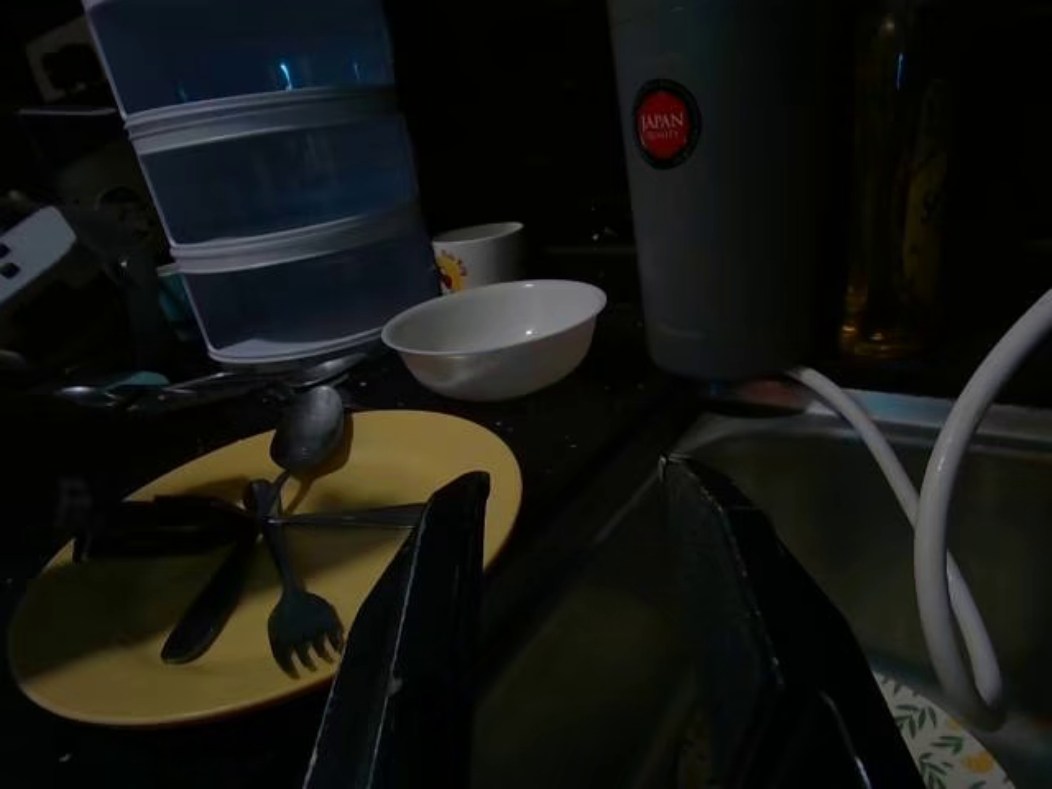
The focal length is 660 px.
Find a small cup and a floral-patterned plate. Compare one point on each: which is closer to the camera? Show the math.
Small cup: at (477, 255), depth ~ 56.2 cm
Floral-patterned plate: at (950, 760), depth ~ 36.3 cm
Comparison: 36.3 < 56.2
Answer: floral-patterned plate
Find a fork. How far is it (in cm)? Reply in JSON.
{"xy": [301, 623], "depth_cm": 24.2}
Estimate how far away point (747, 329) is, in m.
0.402
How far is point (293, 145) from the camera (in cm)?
52.7
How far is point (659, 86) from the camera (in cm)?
36.1
